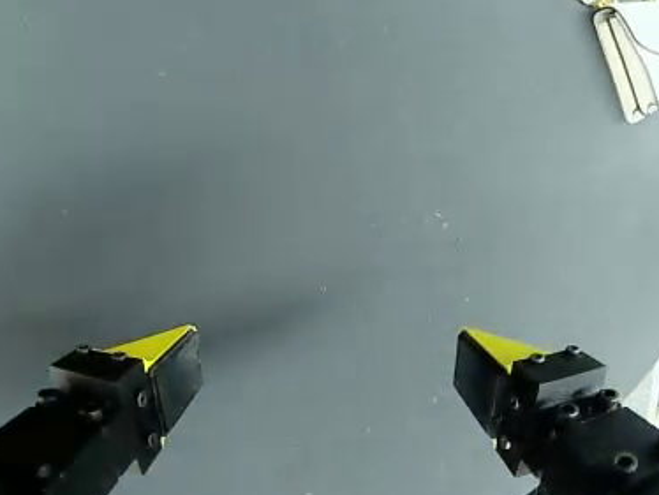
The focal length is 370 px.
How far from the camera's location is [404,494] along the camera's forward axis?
0.23 metres

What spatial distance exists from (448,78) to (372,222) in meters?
0.12

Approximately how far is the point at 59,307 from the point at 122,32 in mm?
164

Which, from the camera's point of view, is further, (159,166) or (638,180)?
(638,180)

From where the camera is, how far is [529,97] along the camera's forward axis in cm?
25.5

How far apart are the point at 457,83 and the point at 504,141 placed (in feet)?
0.18

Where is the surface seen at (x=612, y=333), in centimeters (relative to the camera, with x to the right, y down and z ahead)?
(29.0, 9.9, 29.8)

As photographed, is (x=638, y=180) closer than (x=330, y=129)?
No

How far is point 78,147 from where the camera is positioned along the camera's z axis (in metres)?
0.17

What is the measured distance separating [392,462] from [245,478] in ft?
0.32

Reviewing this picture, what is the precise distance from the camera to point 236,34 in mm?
190

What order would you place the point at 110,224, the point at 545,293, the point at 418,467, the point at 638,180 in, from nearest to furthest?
the point at 110,224 < the point at 418,467 < the point at 545,293 < the point at 638,180

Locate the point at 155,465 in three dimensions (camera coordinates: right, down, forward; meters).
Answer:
(-0.104, 0.137, 0.182)

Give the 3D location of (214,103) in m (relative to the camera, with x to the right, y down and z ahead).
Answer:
(-0.064, -0.079, 0.188)

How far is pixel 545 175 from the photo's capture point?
25.9 centimetres

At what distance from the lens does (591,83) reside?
0.940 feet

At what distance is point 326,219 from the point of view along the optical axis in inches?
8.21

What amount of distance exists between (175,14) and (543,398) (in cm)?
24.8

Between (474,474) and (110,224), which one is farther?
(474,474)

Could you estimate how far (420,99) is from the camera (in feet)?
0.74

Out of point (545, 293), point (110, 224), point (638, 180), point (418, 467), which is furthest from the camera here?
point (638, 180)

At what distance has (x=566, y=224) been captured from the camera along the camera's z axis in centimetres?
26.8

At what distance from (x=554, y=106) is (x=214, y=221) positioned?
28.7 cm
